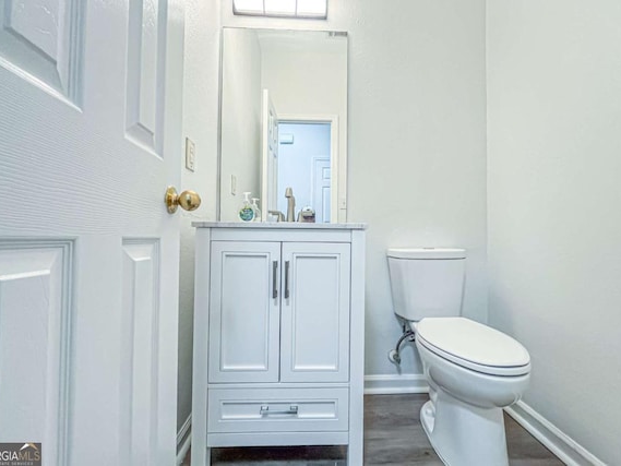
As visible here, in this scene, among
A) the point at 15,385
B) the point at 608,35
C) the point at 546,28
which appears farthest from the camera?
the point at 546,28

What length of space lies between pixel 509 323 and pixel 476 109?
1176 millimetres

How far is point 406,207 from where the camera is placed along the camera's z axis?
173 centimetres

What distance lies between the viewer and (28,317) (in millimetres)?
345

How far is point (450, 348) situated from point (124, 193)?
3.50 ft

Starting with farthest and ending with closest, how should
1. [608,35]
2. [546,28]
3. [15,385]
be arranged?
[546,28] > [608,35] > [15,385]

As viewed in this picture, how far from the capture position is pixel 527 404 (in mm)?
1408

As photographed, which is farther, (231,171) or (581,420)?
(231,171)

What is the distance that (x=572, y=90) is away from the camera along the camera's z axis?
1.18m

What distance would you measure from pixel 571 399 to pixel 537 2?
5.54 ft

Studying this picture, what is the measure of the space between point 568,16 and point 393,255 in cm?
121

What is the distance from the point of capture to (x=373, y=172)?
1726mm

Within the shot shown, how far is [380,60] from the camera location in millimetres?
1714

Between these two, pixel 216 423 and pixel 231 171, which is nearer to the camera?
pixel 216 423

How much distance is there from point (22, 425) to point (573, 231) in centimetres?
158

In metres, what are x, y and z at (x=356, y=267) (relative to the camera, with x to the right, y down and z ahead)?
(0.17, 0.13, 1.13)

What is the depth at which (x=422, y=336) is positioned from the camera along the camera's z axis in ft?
3.94

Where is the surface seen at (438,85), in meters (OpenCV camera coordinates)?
(0.72, -0.83, 1.73)

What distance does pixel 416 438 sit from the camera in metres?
1.30

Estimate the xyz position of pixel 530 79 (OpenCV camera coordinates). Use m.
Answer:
(1.03, -0.71, 1.42)

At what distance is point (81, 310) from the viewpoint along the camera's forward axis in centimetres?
42

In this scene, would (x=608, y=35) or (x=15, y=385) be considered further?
(x=608, y=35)

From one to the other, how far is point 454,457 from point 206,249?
1.18 m
